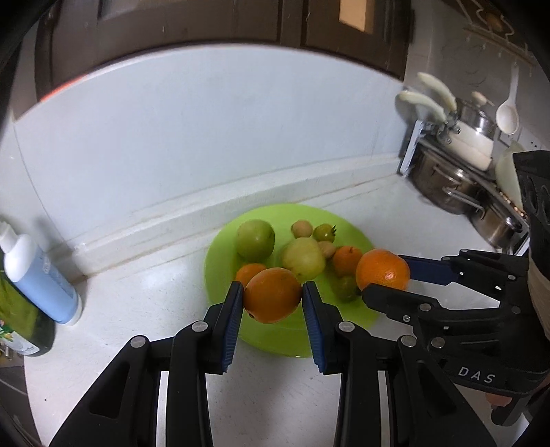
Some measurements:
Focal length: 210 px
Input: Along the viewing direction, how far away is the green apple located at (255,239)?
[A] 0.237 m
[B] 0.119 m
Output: A
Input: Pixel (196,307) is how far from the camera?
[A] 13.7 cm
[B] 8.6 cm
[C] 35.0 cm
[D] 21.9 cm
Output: D
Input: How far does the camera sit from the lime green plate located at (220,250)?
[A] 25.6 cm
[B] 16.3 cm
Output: A
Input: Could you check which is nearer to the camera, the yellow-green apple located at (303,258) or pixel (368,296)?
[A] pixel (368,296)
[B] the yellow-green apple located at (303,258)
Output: A
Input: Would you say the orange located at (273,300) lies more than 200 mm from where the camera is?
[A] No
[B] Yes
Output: A
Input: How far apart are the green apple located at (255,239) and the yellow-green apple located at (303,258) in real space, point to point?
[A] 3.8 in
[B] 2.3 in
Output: B
